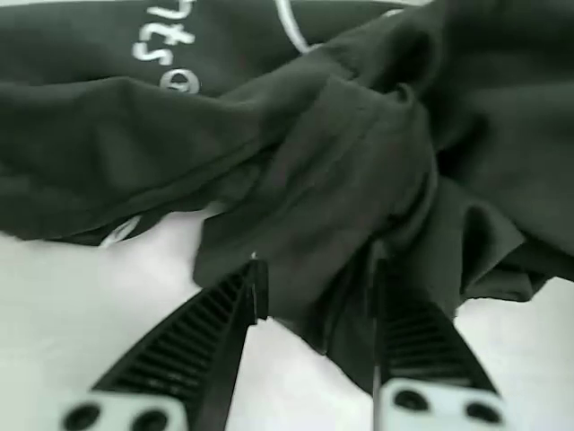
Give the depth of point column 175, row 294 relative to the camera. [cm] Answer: The distance from the camera to point column 175, row 294 is 20.2 centimeters.
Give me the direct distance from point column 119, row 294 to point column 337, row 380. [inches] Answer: Point column 119, row 294 and point column 337, row 380 are 4.7 inches apart.
